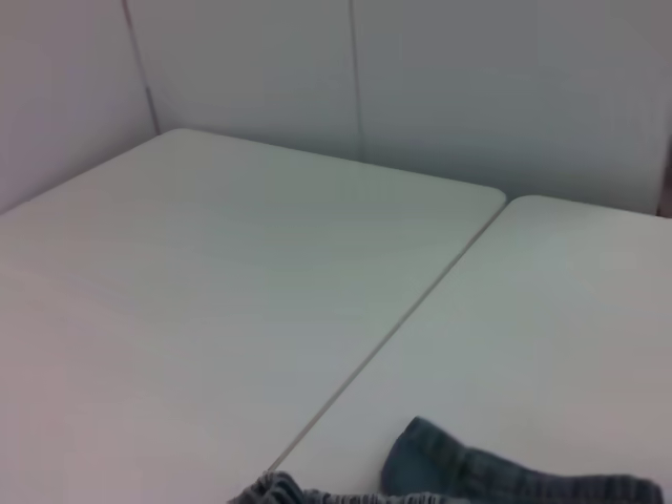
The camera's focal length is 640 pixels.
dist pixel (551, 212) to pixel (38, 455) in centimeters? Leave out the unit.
56.5
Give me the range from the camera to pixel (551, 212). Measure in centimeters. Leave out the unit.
72.5
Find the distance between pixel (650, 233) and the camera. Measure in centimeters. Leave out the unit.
66.7
